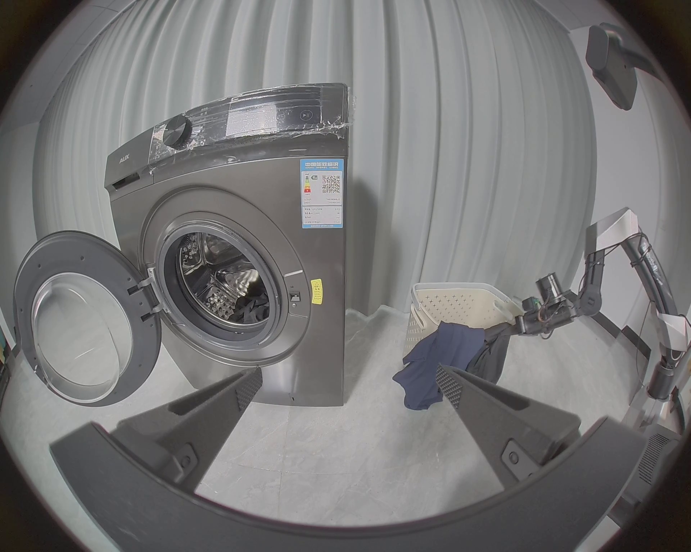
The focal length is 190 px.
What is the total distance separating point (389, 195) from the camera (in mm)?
807

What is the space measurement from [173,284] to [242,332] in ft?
0.744

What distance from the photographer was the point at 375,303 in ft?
3.355

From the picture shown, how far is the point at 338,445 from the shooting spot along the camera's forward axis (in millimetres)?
447

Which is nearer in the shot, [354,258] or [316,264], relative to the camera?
[316,264]

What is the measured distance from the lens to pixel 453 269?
101.1 centimetres

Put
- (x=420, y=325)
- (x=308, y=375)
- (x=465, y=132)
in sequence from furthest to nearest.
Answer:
1. (x=465, y=132)
2. (x=420, y=325)
3. (x=308, y=375)

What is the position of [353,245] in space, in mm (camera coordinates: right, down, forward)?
(41, -148, 910)

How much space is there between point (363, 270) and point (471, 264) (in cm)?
63.5

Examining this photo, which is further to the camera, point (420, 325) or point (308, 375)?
point (420, 325)

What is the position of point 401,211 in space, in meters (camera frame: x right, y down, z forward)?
(0.273, -0.313, 0.866)

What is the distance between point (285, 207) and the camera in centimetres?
28.4

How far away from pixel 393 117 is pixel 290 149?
0.703m

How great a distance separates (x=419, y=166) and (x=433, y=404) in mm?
980

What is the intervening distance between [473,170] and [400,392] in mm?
1097

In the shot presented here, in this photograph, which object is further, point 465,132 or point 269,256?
point 465,132

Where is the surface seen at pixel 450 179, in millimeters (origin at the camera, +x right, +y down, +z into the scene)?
(506, -462, 767)

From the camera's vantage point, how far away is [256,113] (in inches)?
8.32

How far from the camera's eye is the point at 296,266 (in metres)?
0.335

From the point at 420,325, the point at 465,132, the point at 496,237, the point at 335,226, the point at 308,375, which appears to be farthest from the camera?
the point at 496,237

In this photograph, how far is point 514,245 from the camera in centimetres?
95.4

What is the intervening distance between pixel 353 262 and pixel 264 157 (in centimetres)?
73.0

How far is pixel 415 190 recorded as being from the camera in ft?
2.594
